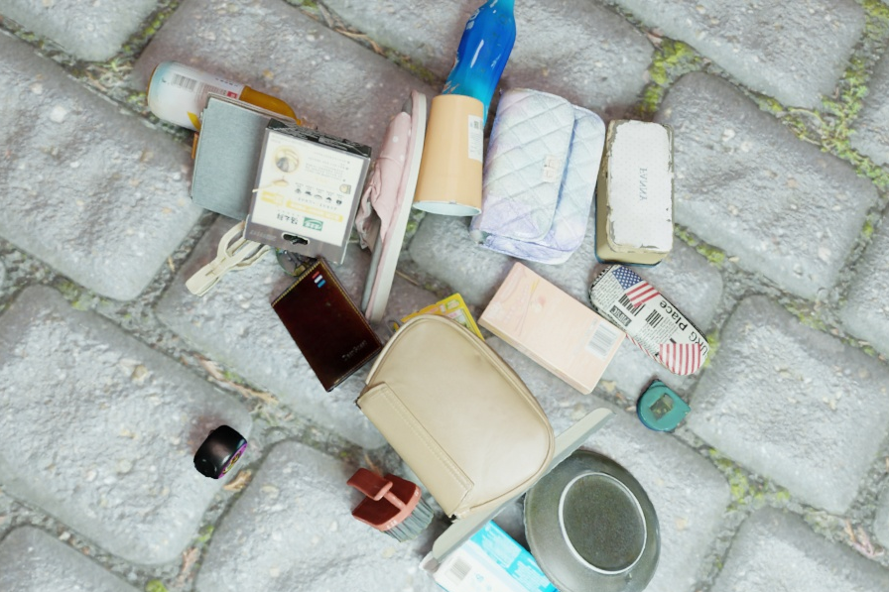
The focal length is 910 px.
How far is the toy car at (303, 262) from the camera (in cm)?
104.3
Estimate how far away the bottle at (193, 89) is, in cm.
104.3
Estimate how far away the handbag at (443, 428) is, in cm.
93.2
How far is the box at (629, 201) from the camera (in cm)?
110.2
